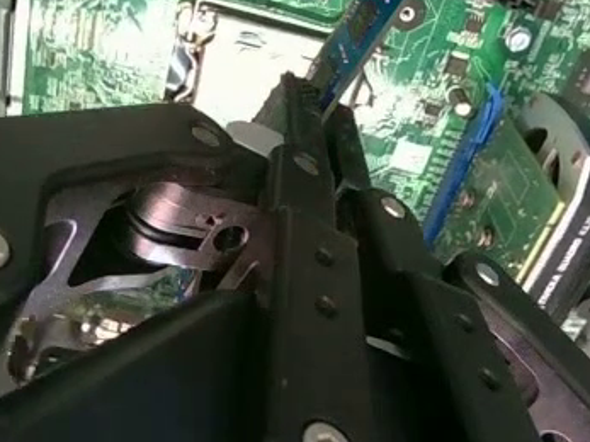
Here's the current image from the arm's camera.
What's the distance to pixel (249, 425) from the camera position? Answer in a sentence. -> The estimated depth of pixel (249, 425) from the camera is 71 millimeters.
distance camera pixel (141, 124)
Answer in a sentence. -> From the look of it, pixel (141, 124) is 108 millimeters from the camera.
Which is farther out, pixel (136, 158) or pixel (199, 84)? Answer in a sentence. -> Comparing pixel (199, 84) and pixel (136, 158), the more distant object is pixel (199, 84).
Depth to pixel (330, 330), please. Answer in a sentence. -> Seen from the camera, pixel (330, 330) lies at a depth of 84 millimeters.
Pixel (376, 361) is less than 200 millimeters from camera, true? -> Yep.
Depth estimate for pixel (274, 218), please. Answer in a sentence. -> The camera is separated from pixel (274, 218) by 103 millimeters.
